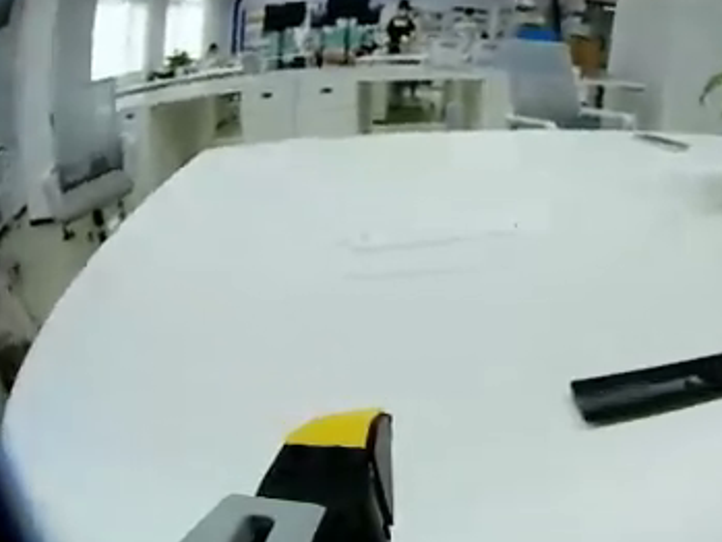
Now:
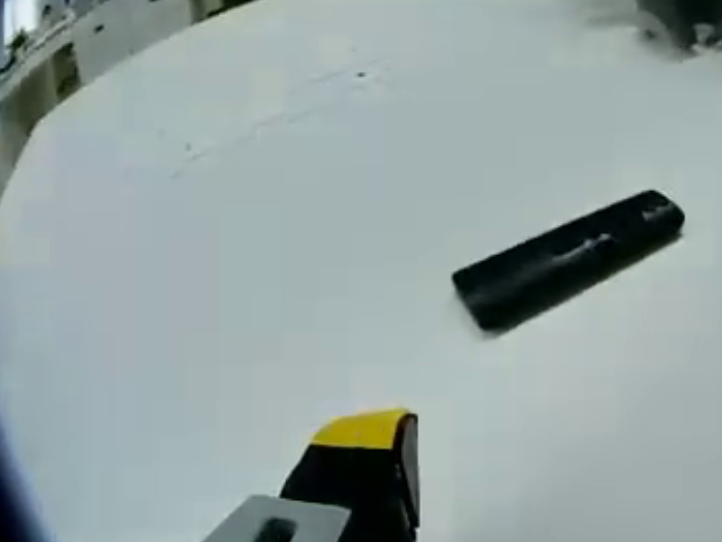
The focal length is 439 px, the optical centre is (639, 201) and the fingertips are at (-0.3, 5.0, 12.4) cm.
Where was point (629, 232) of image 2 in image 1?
[715, 377]
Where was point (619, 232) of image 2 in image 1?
[706, 376]
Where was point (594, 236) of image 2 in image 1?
[685, 376]
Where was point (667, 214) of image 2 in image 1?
out of view
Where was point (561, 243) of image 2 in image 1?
[658, 375]
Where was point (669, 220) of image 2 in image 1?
out of view
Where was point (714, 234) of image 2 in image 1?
out of view
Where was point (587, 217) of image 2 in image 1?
[682, 362]
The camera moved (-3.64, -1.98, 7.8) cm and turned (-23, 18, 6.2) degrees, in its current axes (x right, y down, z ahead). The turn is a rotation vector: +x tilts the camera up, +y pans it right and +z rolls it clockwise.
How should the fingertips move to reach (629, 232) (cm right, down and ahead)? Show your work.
Same point in image 1: (715, 377)
Lens distortion: too large to triangulate
Estimated depth ≈ 26.8 cm
Right of the camera = (x - centre x) * depth / focal length = (629 - 639) * 26.8 / 439 = -0.6 cm
Down from the camera = (y - centre y) * depth / focal length = (232 - 201) * 26.8 / 439 = 1.9 cm
From the fingertips = (right, down, depth) - fingertips = (-0.6, 1.9, 26.8) - (-0.3, 5.0, 12.4) = (-0.3, -3.1, 14.4) cm
Would closing now pinch that exact spot? no
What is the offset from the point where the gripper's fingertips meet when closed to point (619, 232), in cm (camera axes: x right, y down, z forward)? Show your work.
Same point in image 1: (706, 376)
Lens distortion: too large to triangulate
Estimated depth ≈ 26.6 cm
Right of the camera = (x - centre x) * depth / focal length = (619 - 639) * 26.6 / 439 = -1.2 cm
Down from the camera = (y - centre y) * depth / focal length = (232 - 201) * 26.6 / 439 = 1.9 cm
From the fingertips = (right, down, depth) - fingertips = (-1.2, 1.9, 26.6) - (-0.3, 5.0, 12.4) = (-0.9, -3.1, 14.2) cm
Would closing now pinch that exact spot? no
